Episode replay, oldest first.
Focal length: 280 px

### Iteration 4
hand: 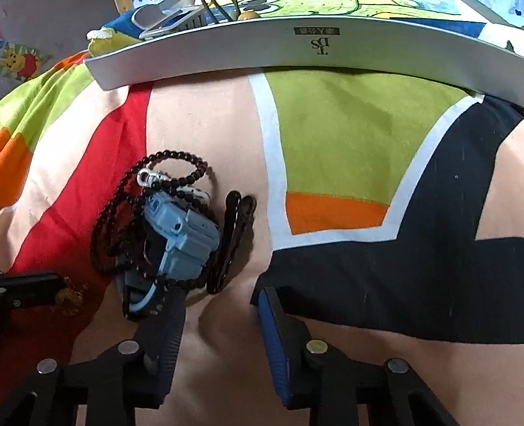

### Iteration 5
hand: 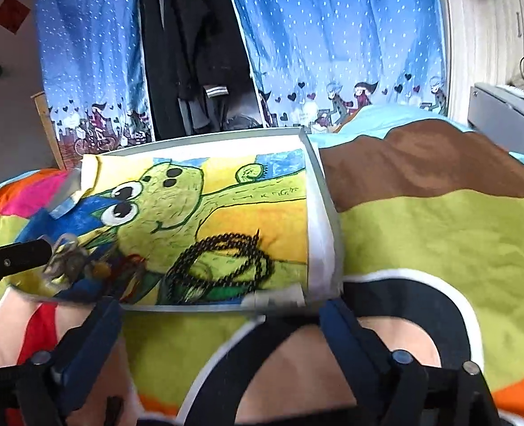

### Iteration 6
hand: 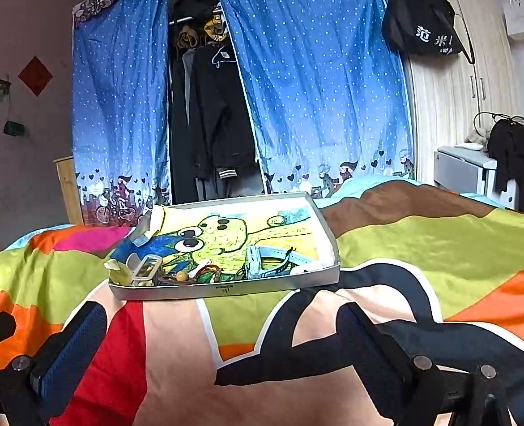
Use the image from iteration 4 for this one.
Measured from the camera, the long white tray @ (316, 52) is 13cm away.
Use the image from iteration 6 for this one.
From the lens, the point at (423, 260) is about 37cm away.
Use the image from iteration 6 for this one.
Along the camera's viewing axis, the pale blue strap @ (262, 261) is 38cm out.
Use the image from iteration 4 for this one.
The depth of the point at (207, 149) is 17cm.
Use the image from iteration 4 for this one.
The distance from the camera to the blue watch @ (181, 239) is 12cm.
